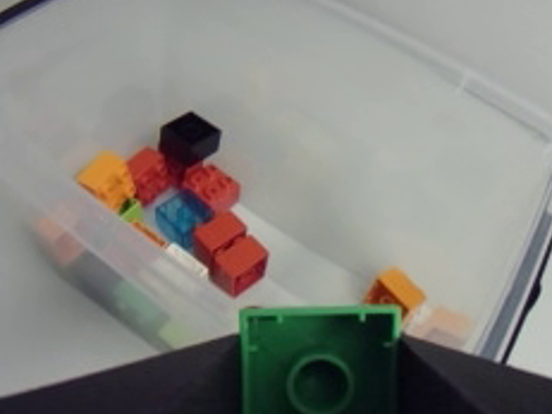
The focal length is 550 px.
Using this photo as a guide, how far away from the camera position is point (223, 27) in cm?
33.4

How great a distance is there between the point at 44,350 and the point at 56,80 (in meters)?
0.17

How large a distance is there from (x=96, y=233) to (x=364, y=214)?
0.21 meters

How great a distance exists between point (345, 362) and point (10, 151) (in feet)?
0.54

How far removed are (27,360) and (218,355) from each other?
0.955ft

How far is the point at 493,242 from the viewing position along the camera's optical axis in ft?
0.96

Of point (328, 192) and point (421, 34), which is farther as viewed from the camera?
point (421, 34)

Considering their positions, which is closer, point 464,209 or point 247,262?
point 464,209

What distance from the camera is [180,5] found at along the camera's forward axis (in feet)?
1.12

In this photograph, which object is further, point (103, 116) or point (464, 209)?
point (103, 116)

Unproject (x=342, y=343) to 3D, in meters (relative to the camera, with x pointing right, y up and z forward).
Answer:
(0.012, -0.025, 0.098)

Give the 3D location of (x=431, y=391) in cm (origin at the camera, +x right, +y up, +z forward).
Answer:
(2.2, -2.7, 7.4)

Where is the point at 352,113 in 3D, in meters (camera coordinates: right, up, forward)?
(0.045, 0.055, 0.314)

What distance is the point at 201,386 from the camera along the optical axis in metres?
0.07

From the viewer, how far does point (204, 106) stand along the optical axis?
382 mm

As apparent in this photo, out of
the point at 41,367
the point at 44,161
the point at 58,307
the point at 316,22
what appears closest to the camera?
the point at 44,161

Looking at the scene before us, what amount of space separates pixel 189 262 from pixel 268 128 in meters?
0.10

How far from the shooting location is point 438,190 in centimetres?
30.6

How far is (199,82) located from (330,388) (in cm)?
30.7

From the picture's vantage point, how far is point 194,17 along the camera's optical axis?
0.34 metres

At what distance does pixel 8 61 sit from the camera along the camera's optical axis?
0.26 metres

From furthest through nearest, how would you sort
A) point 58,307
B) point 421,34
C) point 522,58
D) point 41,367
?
point 421,34, point 522,58, point 58,307, point 41,367

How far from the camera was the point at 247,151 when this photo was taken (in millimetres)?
383
